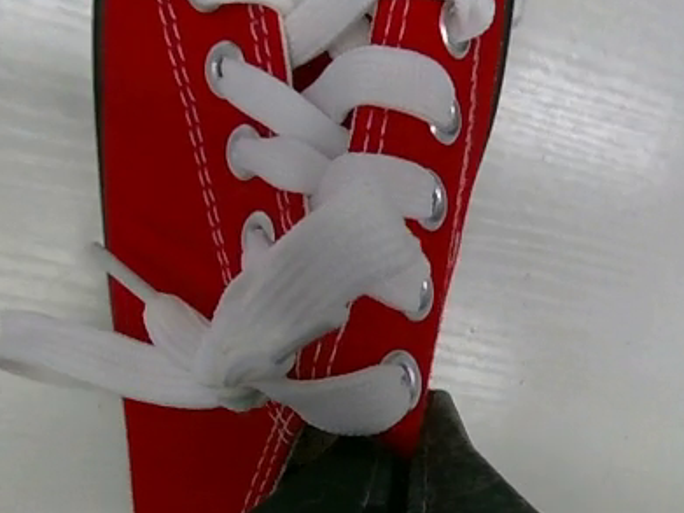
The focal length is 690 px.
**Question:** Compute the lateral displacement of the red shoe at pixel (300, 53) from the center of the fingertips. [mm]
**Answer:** It's 21 millimetres to the left.

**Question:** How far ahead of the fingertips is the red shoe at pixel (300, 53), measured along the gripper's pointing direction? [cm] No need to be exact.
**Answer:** 4 centimetres ahead.

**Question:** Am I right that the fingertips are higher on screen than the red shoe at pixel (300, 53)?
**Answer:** No.

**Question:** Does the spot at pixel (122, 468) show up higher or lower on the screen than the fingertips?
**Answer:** The spot at pixel (122, 468) is lower in the camera image.

